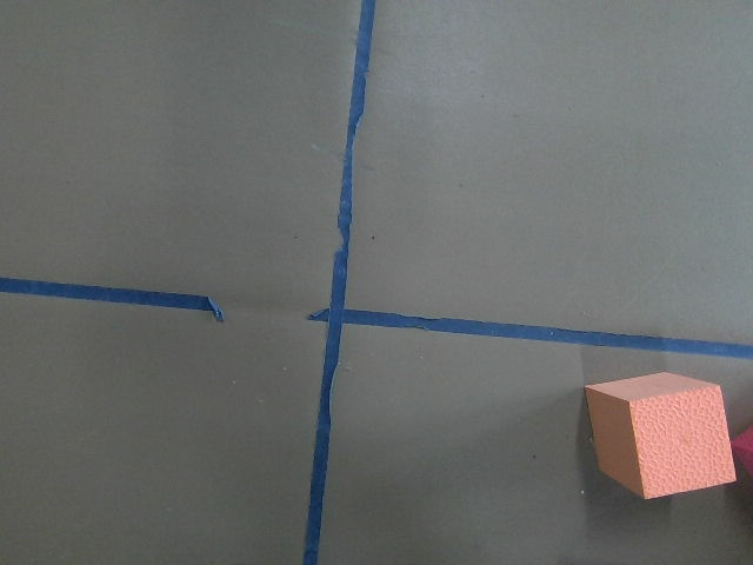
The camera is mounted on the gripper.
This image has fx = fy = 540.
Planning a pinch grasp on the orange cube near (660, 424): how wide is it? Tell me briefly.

3.2 inches wide.

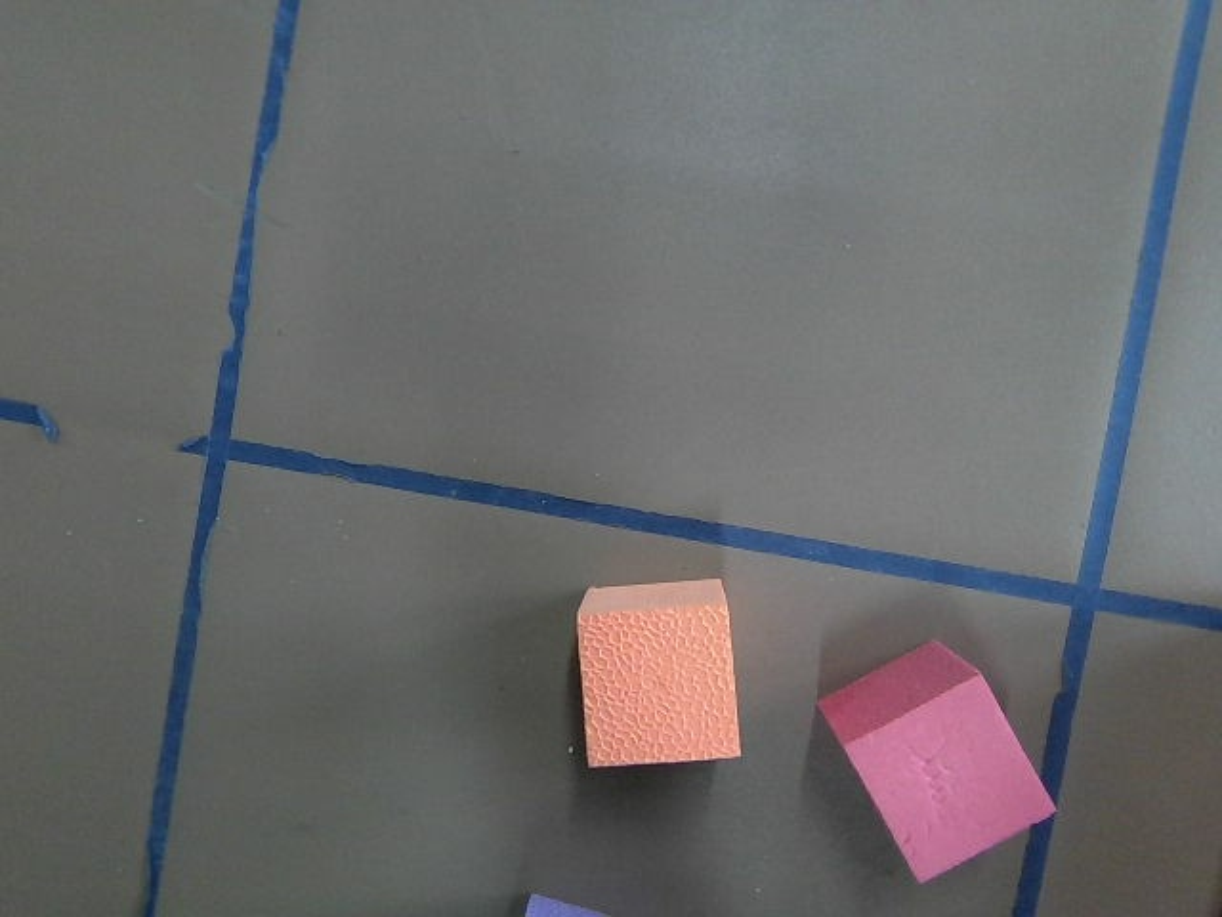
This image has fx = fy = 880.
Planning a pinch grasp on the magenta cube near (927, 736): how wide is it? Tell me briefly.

2.3 inches wide.

